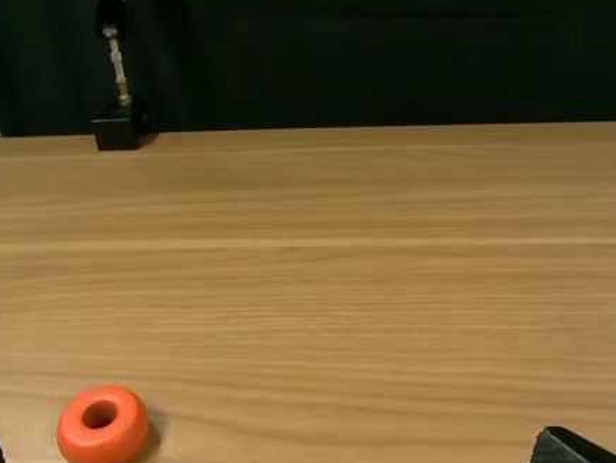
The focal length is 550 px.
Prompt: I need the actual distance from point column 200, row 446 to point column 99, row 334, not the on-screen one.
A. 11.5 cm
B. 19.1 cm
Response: A

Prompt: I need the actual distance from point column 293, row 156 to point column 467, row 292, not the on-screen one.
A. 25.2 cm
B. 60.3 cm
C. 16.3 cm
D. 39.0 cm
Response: A

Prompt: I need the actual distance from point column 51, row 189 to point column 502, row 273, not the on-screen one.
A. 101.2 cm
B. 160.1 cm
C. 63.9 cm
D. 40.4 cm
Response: D

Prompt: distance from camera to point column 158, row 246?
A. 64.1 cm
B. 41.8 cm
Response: B

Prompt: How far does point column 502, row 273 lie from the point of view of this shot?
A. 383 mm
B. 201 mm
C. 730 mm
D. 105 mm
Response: A

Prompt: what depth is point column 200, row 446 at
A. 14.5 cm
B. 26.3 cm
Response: B

